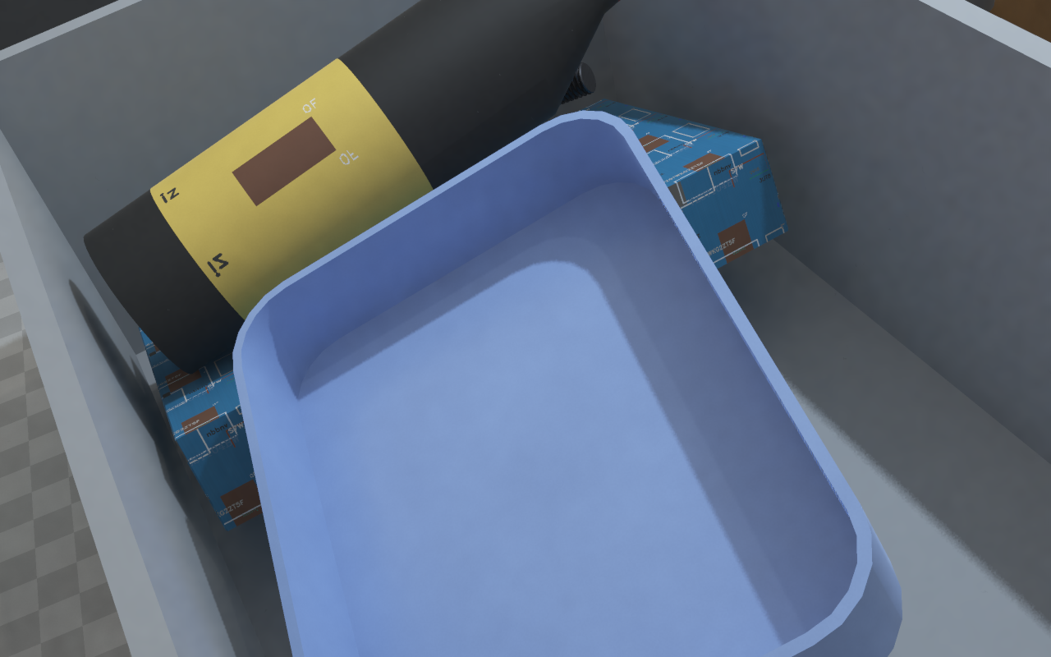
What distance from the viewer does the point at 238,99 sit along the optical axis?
746 millimetres

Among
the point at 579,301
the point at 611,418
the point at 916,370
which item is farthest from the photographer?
the point at 916,370

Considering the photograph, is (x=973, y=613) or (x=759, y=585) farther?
(x=973, y=613)

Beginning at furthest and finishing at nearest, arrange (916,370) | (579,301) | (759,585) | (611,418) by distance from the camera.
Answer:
(916,370) > (579,301) > (611,418) > (759,585)

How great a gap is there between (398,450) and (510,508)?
0.219ft

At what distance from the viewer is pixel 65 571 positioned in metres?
0.69

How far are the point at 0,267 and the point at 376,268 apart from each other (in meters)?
0.48

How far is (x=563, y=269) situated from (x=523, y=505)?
4.49 inches

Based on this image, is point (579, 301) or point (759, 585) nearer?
point (759, 585)

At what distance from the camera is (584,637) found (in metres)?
0.45

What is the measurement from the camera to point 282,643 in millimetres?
622

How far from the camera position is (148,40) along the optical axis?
70.0 cm

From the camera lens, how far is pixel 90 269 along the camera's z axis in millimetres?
762

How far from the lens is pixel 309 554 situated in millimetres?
499

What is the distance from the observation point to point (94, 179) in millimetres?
731

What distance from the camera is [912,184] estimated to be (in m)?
0.60

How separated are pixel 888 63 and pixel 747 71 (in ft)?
0.44

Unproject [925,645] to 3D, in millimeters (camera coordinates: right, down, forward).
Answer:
(178, 141, 550)

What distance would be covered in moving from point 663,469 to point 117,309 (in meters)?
0.45

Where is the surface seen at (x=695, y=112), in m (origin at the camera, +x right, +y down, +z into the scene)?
(0.107, -0.136, 0.777)

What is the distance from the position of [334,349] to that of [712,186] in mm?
214

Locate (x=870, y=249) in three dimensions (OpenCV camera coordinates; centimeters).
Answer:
(18.5, -4.2, 66.2)

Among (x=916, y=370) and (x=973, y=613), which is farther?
(x=916, y=370)
